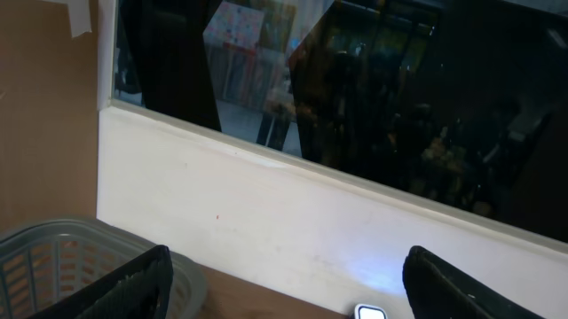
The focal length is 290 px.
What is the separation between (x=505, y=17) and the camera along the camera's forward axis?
54.2 cm

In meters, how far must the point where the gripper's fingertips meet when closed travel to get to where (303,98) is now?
0.586

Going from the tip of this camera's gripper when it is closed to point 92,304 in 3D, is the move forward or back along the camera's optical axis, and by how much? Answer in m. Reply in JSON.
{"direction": "back", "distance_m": 0.036}

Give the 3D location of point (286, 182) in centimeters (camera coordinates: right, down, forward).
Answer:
(0.1, 5.2, 68.5)

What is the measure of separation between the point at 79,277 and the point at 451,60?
2.655ft

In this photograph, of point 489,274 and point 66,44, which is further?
point 489,274

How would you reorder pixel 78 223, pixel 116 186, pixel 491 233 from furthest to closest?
pixel 116 186, pixel 491 233, pixel 78 223

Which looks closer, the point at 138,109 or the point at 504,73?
the point at 504,73

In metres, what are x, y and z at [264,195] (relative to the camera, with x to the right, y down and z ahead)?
(-0.053, 0.086, 0.707)

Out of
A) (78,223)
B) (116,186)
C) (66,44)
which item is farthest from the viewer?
(116,186)

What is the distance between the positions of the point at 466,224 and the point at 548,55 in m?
0.374

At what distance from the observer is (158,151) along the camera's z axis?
71.0 cm

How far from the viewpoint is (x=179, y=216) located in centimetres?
76.7

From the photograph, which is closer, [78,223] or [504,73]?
[78,223]

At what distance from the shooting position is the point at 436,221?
2.144ft

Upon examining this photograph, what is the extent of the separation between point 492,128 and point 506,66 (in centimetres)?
12.8

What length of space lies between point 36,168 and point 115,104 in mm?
226

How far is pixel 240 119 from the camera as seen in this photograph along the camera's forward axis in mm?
692

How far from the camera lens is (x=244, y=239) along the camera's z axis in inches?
29.91

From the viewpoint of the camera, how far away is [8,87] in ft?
1.561

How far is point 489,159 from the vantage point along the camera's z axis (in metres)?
0.631

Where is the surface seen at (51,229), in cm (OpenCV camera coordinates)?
(-37.4, 11.2, 45.5)

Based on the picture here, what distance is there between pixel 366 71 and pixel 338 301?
594mm

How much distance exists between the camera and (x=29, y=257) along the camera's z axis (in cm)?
44.2

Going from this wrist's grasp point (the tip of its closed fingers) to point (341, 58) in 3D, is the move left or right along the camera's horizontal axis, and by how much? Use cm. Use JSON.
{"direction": "right", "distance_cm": 11.9}

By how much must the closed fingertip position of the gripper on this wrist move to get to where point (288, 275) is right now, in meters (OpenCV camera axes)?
(0.009, 0.276, 0.678)

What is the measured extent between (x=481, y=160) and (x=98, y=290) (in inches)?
29.32
